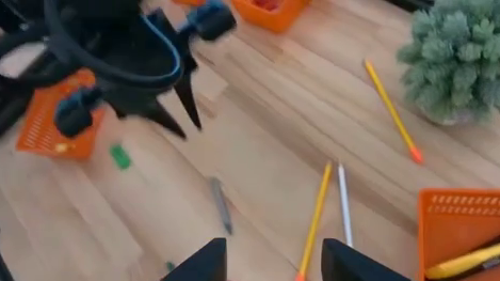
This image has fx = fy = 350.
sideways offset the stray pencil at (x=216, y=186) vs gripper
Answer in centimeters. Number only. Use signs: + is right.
-5.3
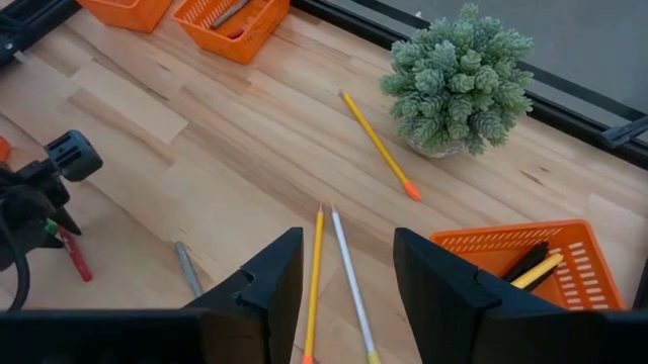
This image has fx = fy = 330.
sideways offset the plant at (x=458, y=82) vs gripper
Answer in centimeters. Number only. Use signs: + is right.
11.1
